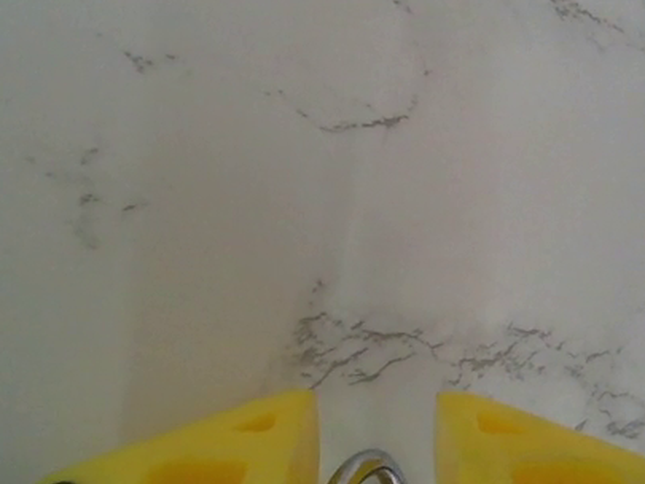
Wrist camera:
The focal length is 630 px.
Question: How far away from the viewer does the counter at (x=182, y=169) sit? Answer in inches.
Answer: 3.4 in

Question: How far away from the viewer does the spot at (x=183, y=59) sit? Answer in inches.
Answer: 3.4 in

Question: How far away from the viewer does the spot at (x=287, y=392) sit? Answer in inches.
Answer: 3.5 in

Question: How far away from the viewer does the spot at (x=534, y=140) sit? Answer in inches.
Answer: 5.2 in

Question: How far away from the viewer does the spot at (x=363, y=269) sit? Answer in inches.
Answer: 4.1 in

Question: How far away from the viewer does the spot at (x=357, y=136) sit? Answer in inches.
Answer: 4.1 in

